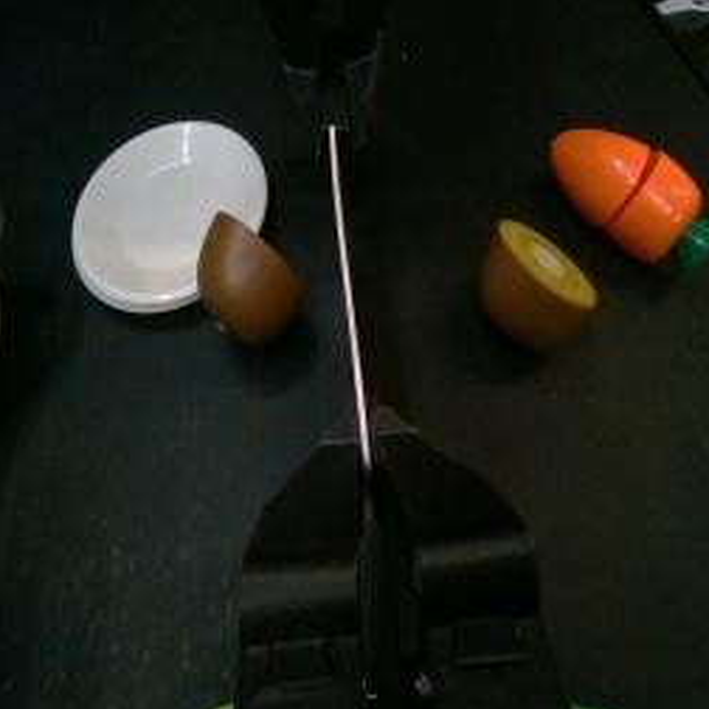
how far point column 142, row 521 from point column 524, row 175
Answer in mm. About 233 mm.
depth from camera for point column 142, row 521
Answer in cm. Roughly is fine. About 18 cm.
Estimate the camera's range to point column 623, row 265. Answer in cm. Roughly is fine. About 22 cm.
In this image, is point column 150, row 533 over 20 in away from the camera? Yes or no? No.
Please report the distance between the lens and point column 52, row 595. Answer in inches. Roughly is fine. About 7 in.
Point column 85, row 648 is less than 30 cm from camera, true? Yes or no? Yes.
